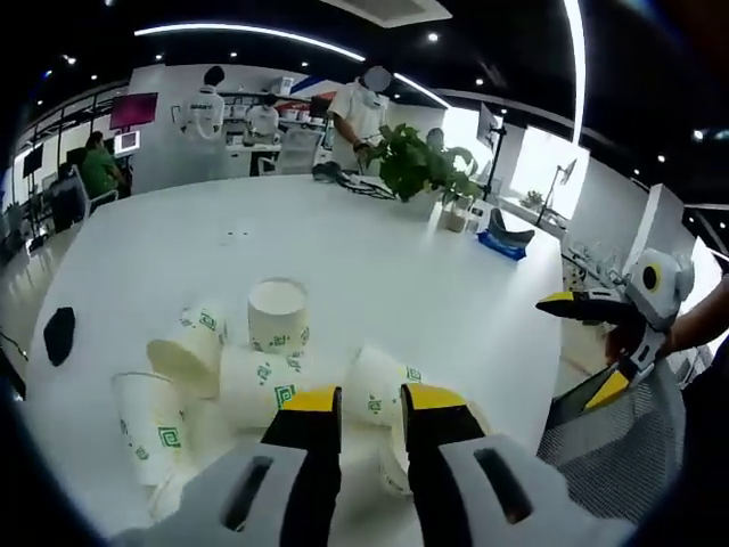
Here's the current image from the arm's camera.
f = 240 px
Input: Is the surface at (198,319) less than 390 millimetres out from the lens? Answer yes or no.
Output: Yes
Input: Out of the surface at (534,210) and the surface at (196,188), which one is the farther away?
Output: The surface at (534,210)
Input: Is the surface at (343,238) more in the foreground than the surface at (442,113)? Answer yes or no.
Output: Yes
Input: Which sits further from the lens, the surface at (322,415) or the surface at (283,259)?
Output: The surface at (283,259)
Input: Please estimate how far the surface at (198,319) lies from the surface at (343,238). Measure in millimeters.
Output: Around 380 millimetres
